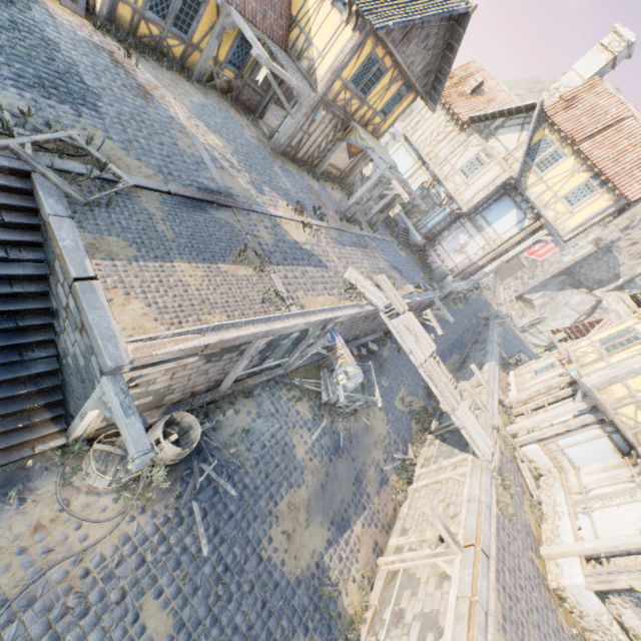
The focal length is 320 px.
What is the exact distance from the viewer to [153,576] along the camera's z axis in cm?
650

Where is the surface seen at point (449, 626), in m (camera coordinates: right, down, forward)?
(2.89, 6.88, 7.20)

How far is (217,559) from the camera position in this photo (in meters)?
7.42

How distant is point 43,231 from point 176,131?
5837 millimetres

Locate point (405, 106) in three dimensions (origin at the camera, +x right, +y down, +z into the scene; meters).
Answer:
(4.38, -11.07, 16.59)

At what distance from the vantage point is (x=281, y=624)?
7.58 metres

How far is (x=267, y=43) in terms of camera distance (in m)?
12.4

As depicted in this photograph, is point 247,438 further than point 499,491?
No

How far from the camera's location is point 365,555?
33.4ft

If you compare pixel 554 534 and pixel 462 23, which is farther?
pixel 462 23

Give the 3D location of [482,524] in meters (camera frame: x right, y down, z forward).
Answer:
(4.71, 5.94, 9.34)

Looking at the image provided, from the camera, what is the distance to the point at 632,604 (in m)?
9.52

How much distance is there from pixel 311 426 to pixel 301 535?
3.41m

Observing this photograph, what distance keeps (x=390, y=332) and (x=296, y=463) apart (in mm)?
10454

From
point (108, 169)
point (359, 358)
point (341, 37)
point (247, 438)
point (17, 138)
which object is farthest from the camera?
point (359, 358)

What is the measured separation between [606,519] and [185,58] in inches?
901

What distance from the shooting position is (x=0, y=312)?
18.7ft

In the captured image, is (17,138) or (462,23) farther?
(462,23)

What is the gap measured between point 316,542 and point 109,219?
987 centimetres

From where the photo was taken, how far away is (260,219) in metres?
10.6

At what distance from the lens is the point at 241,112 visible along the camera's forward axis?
14695 mm

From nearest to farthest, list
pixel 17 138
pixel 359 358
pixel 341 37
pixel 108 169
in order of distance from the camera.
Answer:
pixel 17 138 → pixel 108 169 → pixel 341 37 → pixel 359 358

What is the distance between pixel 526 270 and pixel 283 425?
168 feet
